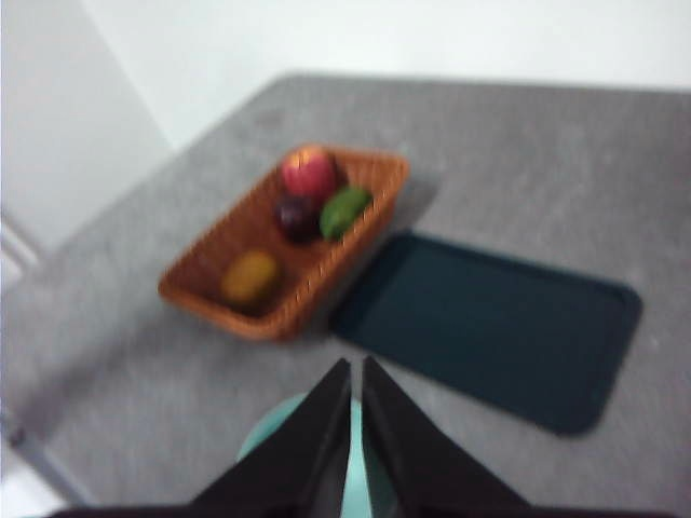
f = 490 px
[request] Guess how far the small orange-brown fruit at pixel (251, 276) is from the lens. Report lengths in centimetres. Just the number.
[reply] 52.1
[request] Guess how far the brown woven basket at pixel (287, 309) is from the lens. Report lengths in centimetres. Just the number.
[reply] 47.1
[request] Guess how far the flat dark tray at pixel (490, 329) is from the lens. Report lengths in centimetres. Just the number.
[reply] 46.0
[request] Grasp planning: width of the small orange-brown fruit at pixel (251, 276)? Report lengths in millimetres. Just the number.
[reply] 70
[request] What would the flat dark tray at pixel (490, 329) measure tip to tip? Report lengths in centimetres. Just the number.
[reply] 26.4
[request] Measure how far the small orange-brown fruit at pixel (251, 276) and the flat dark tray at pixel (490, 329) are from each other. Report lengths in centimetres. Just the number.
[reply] 25.2
